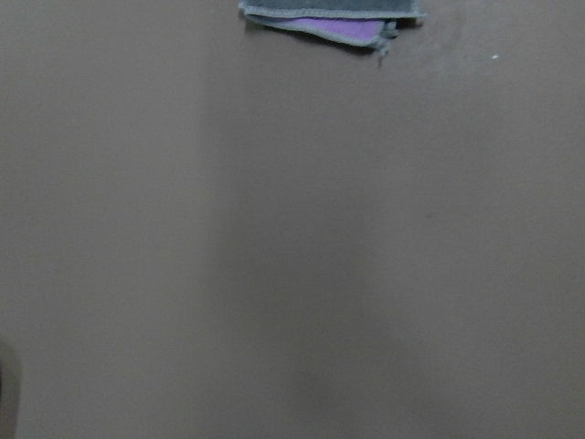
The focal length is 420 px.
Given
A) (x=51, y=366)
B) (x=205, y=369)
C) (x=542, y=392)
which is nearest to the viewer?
(x=542, y=392)

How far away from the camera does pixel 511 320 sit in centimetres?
30.5

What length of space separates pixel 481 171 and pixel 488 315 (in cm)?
10.5

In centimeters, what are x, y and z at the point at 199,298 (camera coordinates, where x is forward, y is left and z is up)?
(34.8, 7.7, -6.6)

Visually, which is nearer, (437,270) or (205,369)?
(437,270)

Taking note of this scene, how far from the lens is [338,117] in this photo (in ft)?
1.07

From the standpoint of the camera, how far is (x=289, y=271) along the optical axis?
33.4cm

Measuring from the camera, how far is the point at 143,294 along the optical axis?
0.36 meters

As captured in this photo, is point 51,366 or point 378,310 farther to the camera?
point 51,366

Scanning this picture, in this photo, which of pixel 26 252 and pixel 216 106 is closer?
pixel 216 106

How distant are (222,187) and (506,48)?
0.24m

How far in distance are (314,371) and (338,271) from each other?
0.267 feet

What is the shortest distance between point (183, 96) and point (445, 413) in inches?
12.65

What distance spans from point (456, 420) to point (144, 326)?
257 millimetres

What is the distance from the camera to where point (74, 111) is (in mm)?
368

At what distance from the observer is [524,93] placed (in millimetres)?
301

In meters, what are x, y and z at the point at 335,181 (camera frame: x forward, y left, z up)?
(0.327, -0.032, 0.028)

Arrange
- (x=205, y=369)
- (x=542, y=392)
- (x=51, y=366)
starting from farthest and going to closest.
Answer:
(x=51, y=366) > (x=205, y=369) > (x=542, y=392)

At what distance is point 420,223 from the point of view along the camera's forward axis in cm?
31.6

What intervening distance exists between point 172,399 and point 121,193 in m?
0.18

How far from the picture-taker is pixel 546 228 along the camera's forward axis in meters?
0.30

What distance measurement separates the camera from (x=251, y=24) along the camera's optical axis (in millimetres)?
338

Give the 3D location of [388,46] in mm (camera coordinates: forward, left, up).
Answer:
(317, -71, 129)
